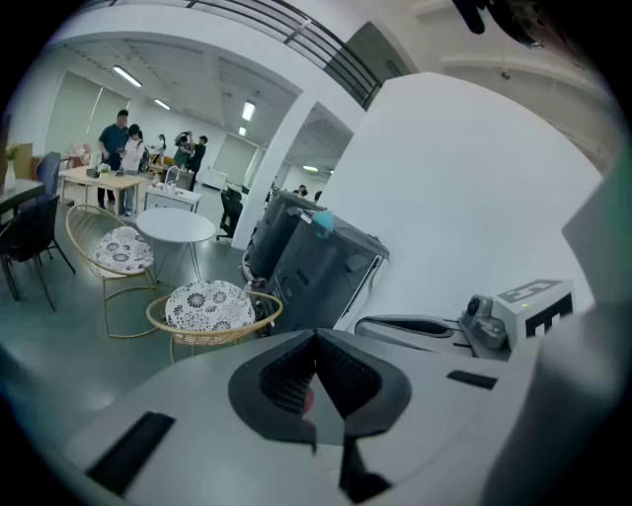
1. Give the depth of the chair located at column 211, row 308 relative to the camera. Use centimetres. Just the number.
62
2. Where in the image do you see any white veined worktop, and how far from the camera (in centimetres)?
Not in frame.
